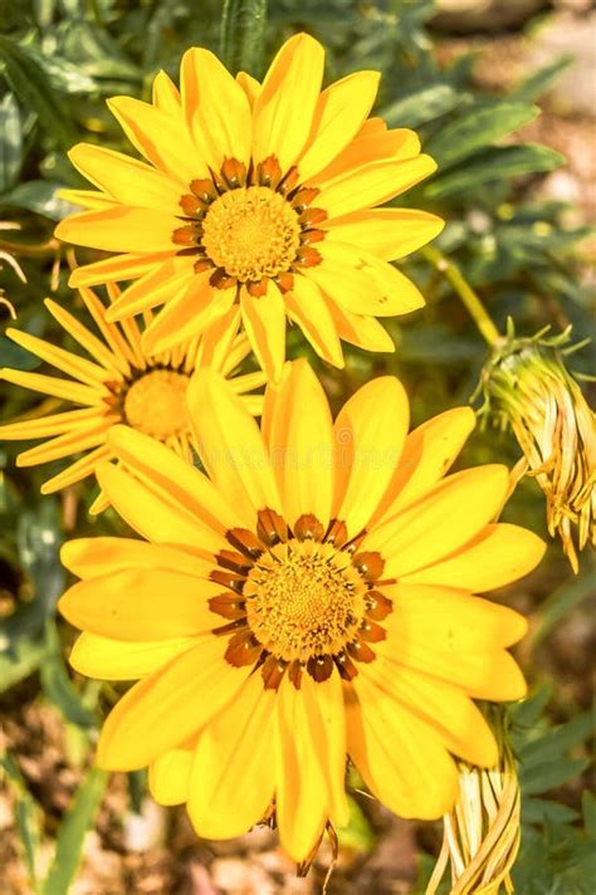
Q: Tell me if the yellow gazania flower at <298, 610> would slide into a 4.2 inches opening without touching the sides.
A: yep
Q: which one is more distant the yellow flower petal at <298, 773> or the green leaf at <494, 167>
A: green leaf
